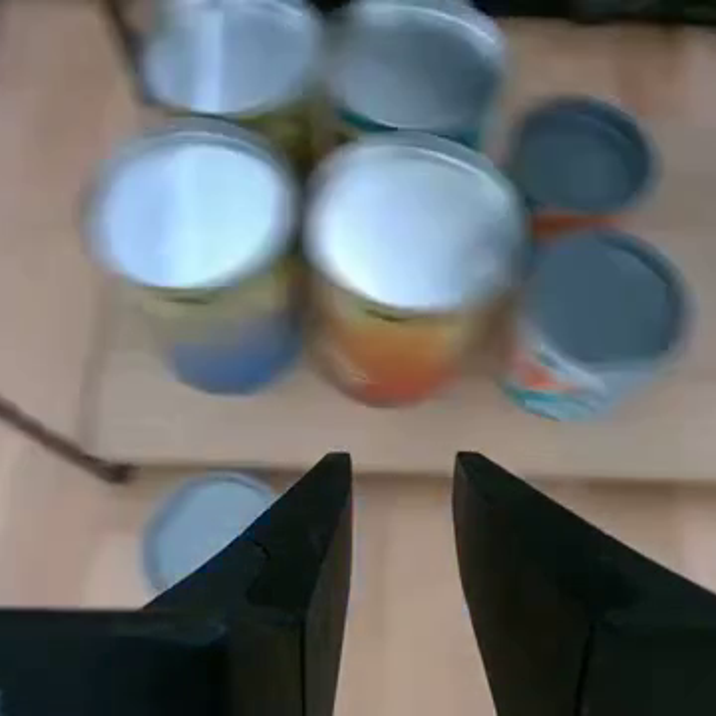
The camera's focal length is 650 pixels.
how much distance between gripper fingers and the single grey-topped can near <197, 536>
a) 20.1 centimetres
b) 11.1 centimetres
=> a)
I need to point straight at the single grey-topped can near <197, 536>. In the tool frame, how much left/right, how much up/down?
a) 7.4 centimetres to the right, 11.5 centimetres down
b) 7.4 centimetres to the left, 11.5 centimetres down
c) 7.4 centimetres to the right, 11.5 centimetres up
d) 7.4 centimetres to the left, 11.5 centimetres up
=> b)
